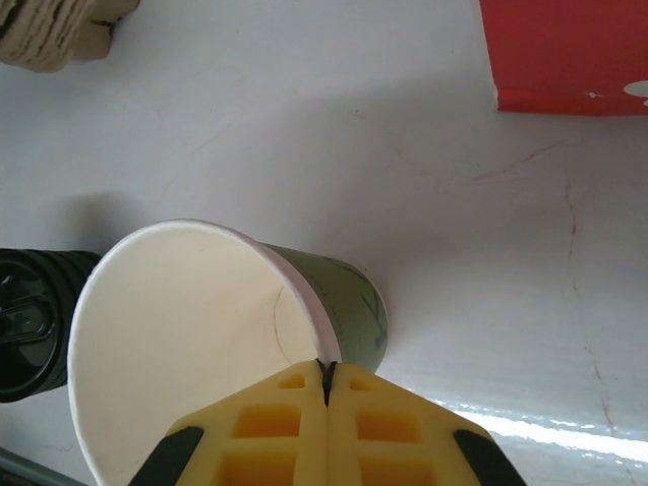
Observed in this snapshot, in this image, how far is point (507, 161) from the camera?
17.0cm

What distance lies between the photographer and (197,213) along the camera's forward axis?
0.252 metres

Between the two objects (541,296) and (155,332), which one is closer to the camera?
(155,332)

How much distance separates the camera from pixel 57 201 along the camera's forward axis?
1.058ft

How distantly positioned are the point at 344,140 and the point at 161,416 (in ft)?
0.482

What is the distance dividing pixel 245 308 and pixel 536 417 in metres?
0.132

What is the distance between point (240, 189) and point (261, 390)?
6.84 inches

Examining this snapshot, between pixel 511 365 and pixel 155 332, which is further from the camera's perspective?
pixel 511 365

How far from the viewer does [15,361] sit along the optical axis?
250 mm

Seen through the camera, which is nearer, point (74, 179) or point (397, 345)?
point (397, 345)

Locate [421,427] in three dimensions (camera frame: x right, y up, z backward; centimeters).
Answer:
(1.6, -3.0, -6.5)

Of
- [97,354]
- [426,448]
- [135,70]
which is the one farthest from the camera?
[135,70]

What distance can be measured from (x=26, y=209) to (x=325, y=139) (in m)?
0.294

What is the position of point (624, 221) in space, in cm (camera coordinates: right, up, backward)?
(11.4, 0.8, -15.1)

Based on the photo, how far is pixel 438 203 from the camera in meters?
0.183

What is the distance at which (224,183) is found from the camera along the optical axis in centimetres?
24.1

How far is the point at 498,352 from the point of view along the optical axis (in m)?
0.172

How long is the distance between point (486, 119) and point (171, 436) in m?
0.169

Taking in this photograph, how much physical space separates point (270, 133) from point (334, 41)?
59 mm

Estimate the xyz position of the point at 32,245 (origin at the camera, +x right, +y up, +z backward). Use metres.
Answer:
(-0.253, -0.002, -0.341)

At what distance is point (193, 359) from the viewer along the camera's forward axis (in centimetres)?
15.6

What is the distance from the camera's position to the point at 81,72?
12.01 inches

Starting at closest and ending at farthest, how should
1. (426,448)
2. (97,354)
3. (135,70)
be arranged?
(426,448), (97,354), (135,70)
